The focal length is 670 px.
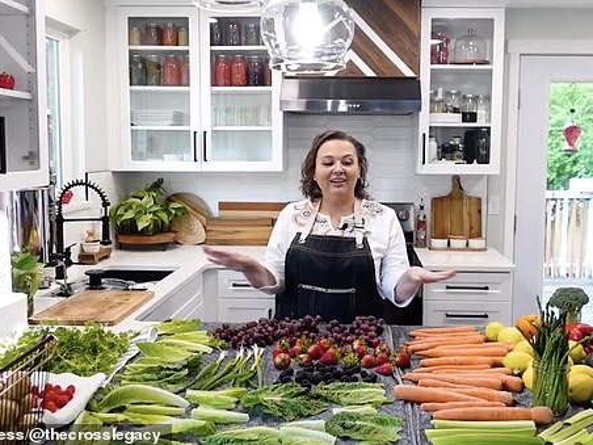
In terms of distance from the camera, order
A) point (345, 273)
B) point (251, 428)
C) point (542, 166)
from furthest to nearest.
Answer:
point (542, 166), point (345, 273), point (251, 428)

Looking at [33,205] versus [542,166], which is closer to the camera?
[33,205]

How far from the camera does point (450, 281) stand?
3805mm

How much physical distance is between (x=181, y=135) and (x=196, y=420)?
2.99 metres

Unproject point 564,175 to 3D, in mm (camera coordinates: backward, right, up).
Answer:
(-4369, 1779, 314)

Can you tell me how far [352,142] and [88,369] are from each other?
57.8 inches

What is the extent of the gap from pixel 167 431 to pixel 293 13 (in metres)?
1.24

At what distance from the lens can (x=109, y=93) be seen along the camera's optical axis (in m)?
4.23

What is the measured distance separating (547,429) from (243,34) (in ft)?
10.8

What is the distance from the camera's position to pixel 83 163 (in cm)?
394

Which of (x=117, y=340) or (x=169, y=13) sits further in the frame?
(x=169, y=13)

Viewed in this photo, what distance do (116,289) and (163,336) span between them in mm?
1065

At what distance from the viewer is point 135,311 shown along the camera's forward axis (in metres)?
2.73

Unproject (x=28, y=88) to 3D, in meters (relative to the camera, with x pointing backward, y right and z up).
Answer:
(-2.42, -0.94, 0.47)

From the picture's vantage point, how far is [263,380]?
181 cm

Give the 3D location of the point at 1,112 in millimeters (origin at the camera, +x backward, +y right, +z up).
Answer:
(-2260, -959, 360)

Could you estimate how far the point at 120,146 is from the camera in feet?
14.0

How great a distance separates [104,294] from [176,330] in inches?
33.4

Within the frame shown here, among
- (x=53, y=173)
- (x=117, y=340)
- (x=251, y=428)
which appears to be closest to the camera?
(x=251, y=428)

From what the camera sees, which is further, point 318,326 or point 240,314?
point 240,314

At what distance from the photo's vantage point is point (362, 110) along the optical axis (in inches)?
152

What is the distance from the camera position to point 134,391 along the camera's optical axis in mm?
1615

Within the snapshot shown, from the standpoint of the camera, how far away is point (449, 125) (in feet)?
13.4
